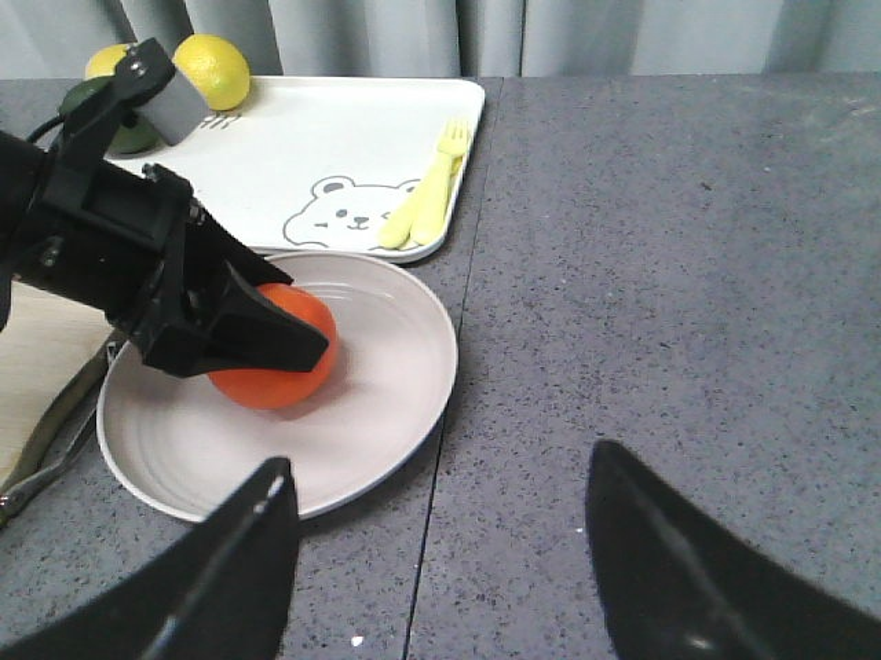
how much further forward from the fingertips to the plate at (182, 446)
22.3 centimetres.
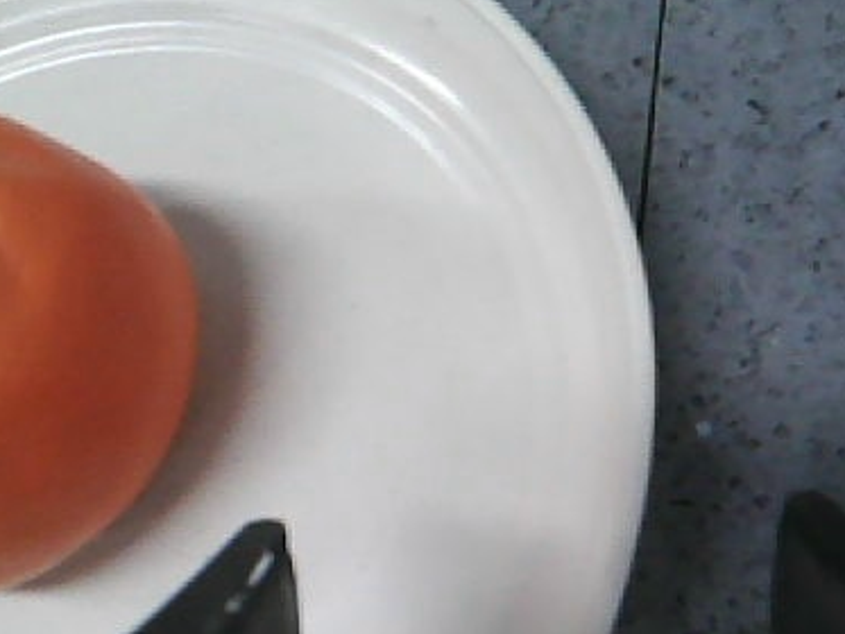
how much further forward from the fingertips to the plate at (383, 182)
8.8 centimetres.
